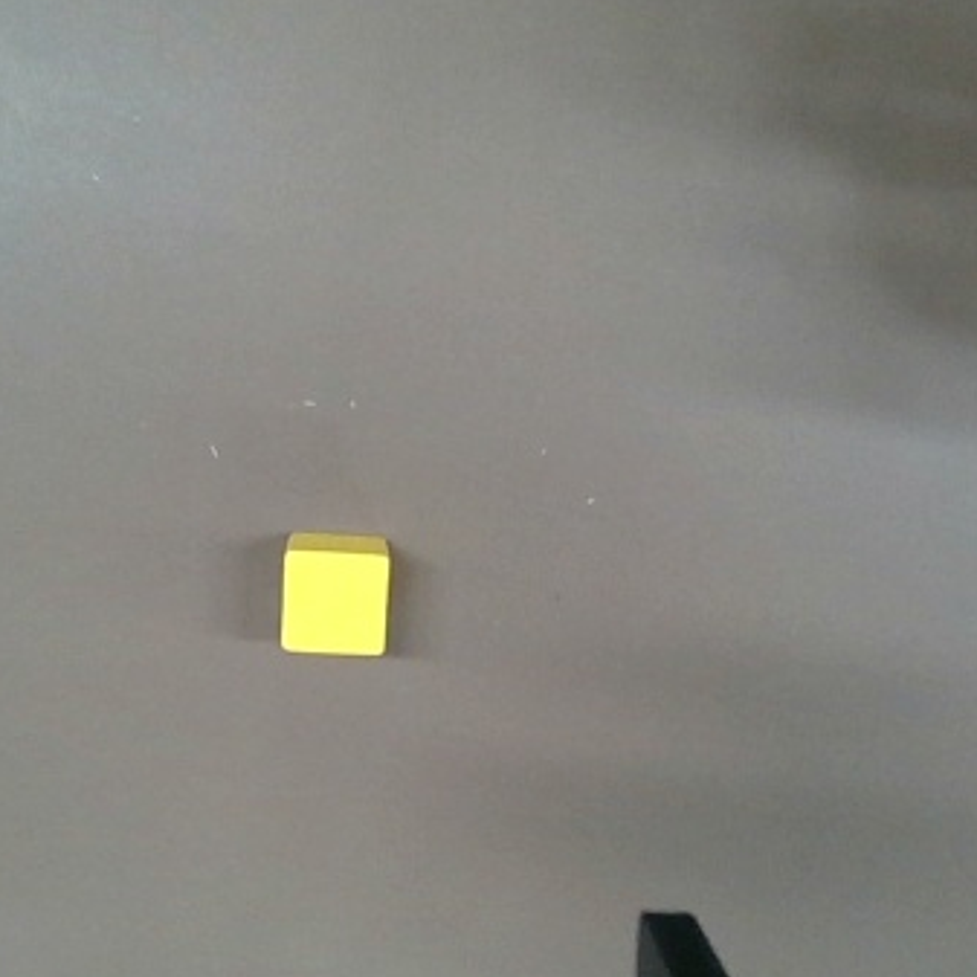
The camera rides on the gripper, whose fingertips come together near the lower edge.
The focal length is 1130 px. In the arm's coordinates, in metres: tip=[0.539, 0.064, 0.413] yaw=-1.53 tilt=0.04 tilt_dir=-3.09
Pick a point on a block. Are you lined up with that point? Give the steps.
Block: pixel (337, 578)
Going straight down, the gripper lands at: (363, 525)
Gap right in the image: about -0.012 m
Gap up in the image: about -0.019 m
Image right, in the arm's axes = (cos(yaw), sin(yaw)) = (cos(-1.53), sin(-1.53)) = (0.041, -0.999)
Image up, in the arm's axes = (-sin(yaw), cos(yaw)) = (0.999, 0.041)
Move = gap right * image right + gap up * image up = -0.012 * (0.041, -0.999) + (-0.019) * (0.999, 0.041) = (-0.019, 0.011) m
New position = tip + move = (0.539, 0.064) + (-0.019, 0.011) = (0.520, 0.075) m
Length of the move = sqrt((-0.019)^2 + 0.011^2) = 0.022 m
Lined up (within 0.02 m)? 0.022 >= 0.02, so no
